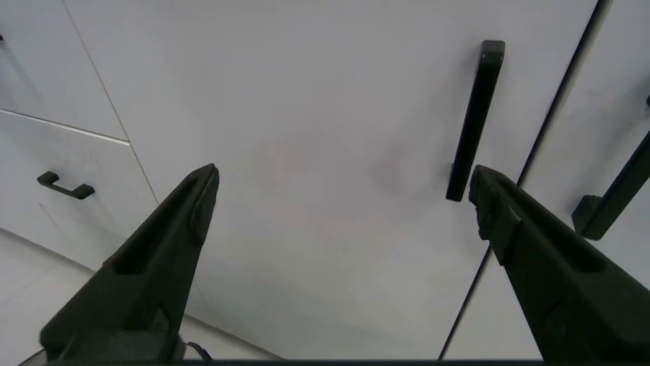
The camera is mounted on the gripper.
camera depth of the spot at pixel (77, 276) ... 80.0 centimetres.
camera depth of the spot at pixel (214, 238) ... 43.6 centimetres.
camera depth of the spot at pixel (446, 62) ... 20.0 centimetres.
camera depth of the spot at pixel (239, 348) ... 61.5 centimetres.
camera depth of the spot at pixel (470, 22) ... 18.2 centimetres.
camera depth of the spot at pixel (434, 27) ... 19.2 centimetres.
